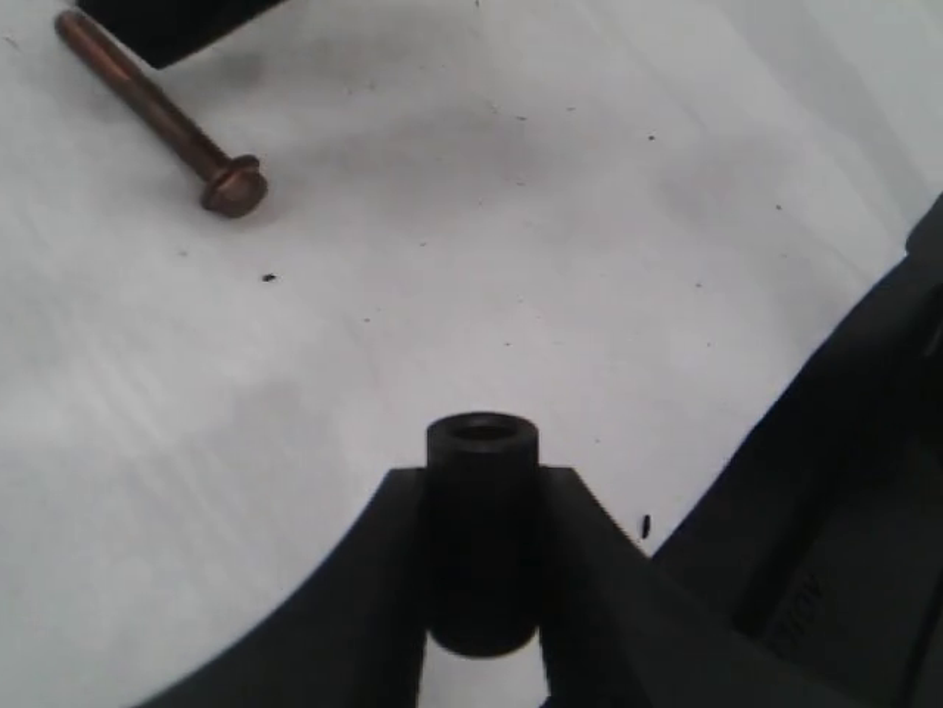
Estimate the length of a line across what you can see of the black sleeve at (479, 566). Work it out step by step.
True span ≈ 3.6 cm
Opposite edges: (478, 658), (481, 413)
Span in pixels = √((481 - 478)² + (658 - 413)²) = 245 px
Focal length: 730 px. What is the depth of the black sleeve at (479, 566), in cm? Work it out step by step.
Depth = focal length · true span / span in pixels = 730 · 3.6 / 245 = 10.7 cm
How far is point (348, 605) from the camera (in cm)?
7.7
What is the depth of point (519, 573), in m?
0.11
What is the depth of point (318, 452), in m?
0.19
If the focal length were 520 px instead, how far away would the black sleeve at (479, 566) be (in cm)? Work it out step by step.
Depth = focal length · true span / span in pixels = 520 · 3.6 / 245 = 7.6 cm
